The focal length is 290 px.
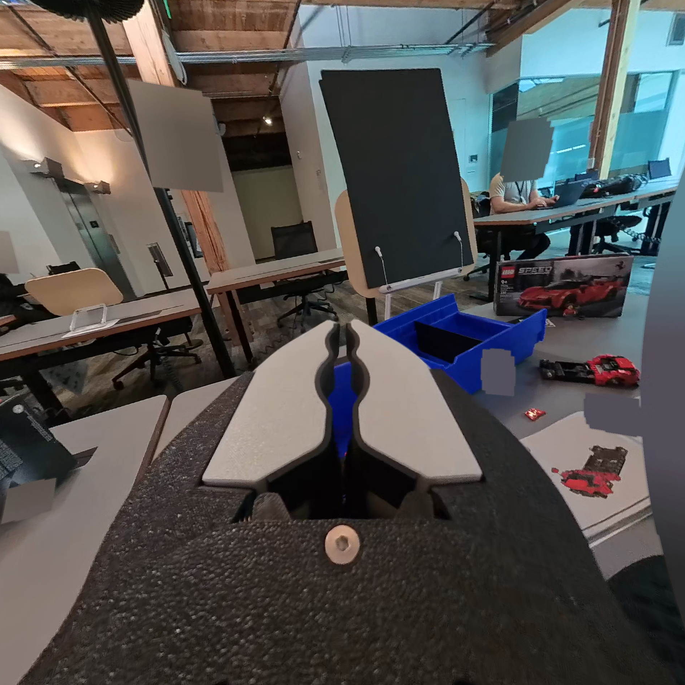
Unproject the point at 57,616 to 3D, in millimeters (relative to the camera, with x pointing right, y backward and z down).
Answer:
(-278, -283, 267)

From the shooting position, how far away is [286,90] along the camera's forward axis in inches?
197.26

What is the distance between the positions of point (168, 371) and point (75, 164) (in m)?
4.928

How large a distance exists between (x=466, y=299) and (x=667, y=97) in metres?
5.119

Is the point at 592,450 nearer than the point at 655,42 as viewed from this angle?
Yes

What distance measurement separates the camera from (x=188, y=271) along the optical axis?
4.702ft

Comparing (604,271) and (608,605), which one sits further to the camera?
(604,271)

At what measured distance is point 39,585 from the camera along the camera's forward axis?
31.4cm

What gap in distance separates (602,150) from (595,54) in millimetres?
2388

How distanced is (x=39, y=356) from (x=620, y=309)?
2389 millimetres

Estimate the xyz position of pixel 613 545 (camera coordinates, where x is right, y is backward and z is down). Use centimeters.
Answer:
(25.7, -27.3, 19.2)

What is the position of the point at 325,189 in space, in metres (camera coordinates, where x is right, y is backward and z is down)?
(-0.280, -4.687, -2.465)

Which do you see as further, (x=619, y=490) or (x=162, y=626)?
(x=619, y=490)

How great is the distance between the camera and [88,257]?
173.27 inches

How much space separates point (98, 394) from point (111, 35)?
3951 mm

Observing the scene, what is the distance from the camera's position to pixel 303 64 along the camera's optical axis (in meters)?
4.047

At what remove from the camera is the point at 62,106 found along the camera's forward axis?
488.7 centimetres

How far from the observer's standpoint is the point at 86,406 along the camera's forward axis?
2213mm

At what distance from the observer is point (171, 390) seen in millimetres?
2206

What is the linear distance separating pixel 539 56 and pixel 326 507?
6633mm

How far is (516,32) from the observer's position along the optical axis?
4.151 metres

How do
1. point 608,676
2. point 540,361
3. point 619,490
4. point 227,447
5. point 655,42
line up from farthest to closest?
point 655,42, point 540,361, point 619,490, point 227,447, point 608,676

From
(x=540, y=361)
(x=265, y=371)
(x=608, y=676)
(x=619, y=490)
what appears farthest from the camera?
(x=540, y=361)
